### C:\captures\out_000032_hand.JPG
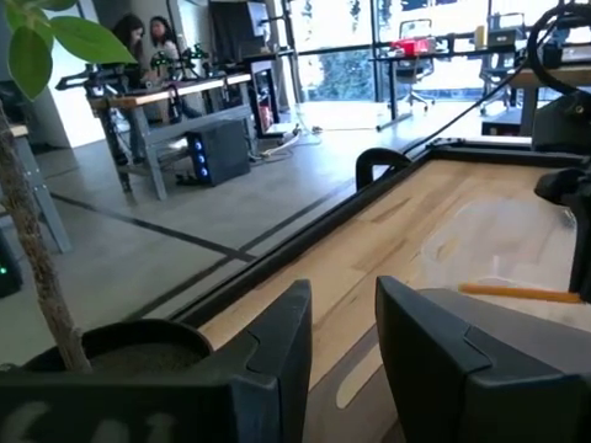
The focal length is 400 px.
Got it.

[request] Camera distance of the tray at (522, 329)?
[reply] 0.25 m
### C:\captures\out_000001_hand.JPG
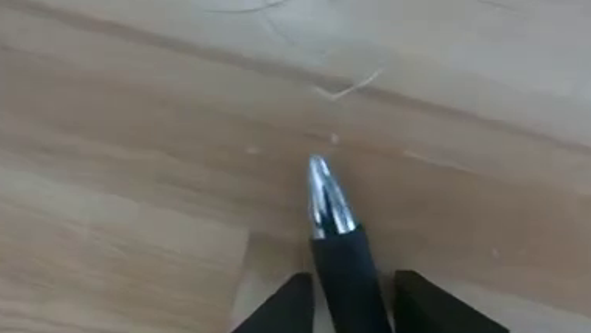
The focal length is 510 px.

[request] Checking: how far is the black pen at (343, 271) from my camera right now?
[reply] 0.10 m
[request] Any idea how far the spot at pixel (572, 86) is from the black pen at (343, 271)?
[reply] 0.06 m
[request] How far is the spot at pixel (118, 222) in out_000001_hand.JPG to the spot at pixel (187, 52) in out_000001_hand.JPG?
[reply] 0.04 m
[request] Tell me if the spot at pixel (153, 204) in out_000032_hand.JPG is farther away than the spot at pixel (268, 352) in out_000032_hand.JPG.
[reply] Yep
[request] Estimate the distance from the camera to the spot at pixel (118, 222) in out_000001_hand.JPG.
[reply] 0.11 m
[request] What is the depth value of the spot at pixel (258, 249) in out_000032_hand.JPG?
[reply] 2.33 m
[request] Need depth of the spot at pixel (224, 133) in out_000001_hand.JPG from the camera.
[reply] 0.10 m
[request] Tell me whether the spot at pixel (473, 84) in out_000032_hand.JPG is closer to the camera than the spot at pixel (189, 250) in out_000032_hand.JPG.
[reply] Nope
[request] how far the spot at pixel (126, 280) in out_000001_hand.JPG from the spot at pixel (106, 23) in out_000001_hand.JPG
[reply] 0.05 m
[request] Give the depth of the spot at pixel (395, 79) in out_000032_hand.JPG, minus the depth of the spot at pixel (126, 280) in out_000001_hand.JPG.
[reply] 4.21 m
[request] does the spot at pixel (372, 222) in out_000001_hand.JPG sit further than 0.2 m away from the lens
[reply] Nope
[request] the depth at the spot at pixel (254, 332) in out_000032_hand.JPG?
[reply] 0.07 m
